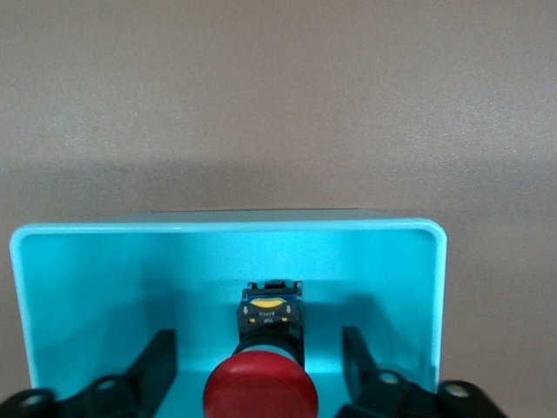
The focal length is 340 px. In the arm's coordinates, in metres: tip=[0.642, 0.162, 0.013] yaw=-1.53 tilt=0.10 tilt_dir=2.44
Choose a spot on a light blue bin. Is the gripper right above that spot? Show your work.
Light blue bin: pixel (104, 279)
Going straight down, the gripper lands at: (265, 318)
Offset right in the image ≈ -0.073 m
Offset up in the image ≈ 0.033 m
Image right, in the arm's axes = (cos(yaw), sin(yaw)) = (cos(-1.53), sin(-1.53)) = (0.041, -0.999)
Image up, in the arm's axes = (-sin(yaw), cos(yaw)) = (0.999, 0.041)
Move = offset right × image right + offset up × image up = -0.073 × (0.041, -0.999) + 0.033 × (0.999, 0.041) = (0.030, 0.074) m
Goal = tip + move = (0.642, 0.162) + (0.030, 0.074) = (0.672, 0.236) m
Distance to move = √(0.030² + 0.074²) = 0.080 m
Lined up (within 0.02 m)? 0.080 ≥ 0.02, so no
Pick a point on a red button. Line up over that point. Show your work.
Red button: pixel (261, 394)
Going straight down, the gripper lands at: (265, 318)
Offset right in the image ≈ 0.009 m
Offset up in the image ≈ 0.016 m (as if seen from straight overhead; perspective puts the point's pixel below the landing spot)
Image right, in the arm's axes = (cos(yaw), sin(yaw)) = (cos(-1.53), sin(-1.53)) = (0.041, -0.999)
Image up, in the arm's axes = (-sin(yaw), cos(yaw)) = (0.999, 0.041)
Move = offset right × image right + offset up × image up = 0.009 × (0.041, -0.999) + 0.016 × (0.999, 0.041) = (0.016, -0.008) m
Goal = tip + move = (0.642, 0.162) + (0.016, -0.008) = (0.658, 0.154) m
Distance to move = √(0.016² + (-0.008)²) = 0.018 m
Lined up before the move (within 0.02 m)? 0.018 < 0.02, so yes
